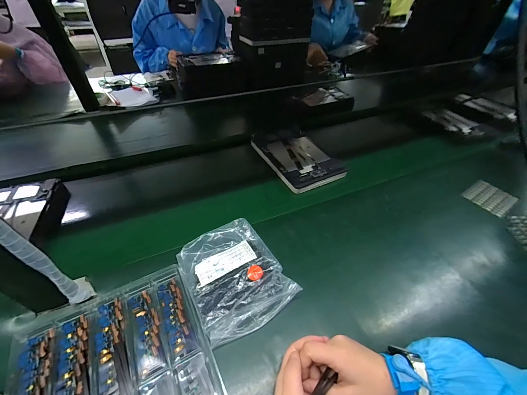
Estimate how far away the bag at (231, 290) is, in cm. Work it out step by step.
Edge pixels: (216, 228), (260, 328)
Real size ≈ 17.6 cm
Size in the image = √((260 - 216)² + (328 - 228)²) = 109 px
Focal length ≈ 240 px
Depth = focal length × real size / size in the image = 240 × 17.6 / 109 = 38.8 cm
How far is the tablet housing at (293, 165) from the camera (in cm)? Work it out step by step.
Edge pixels: (251, 136), (346, 173)
Real size ≈ 27.4 cm
Size in the image = √((346 - 251)² + (173 - 136)²) = 102 px
Depth = focal length × real size / size in the image = 240 × 27.4 / 102 = 64.5 cm
